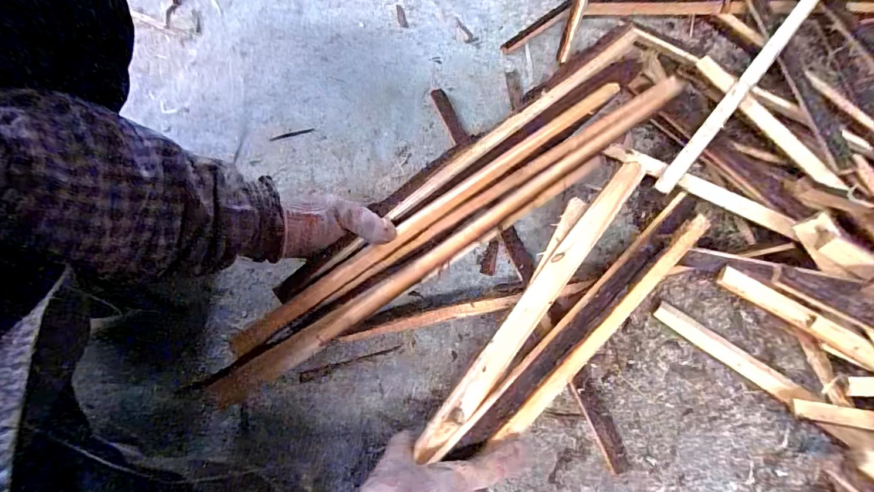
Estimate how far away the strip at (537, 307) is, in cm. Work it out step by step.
Endpoints: (633, 161), (423, 455)
True size ≈ 34.0 cm
Size in pixels = √((633 − 423)² + (455 − 161)²) = 361 px
Focal length ≈ 410 px
Distance from the camera = focal length × true size ÷ size in pixels = 410 × 34.0 ÷ 361 = 38.6 cm
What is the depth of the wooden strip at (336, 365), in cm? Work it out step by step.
Endpoints: (298, 378), (402, 347)
True size ≈ 11.6 cm
Size in pixels = √((402 − 298)² + (378 − 347)²) = 109 px
Distance from the camera = focal length × true size ÷ size in pixels = 410 × 11.6 ÷ 109 = 43.6 cm
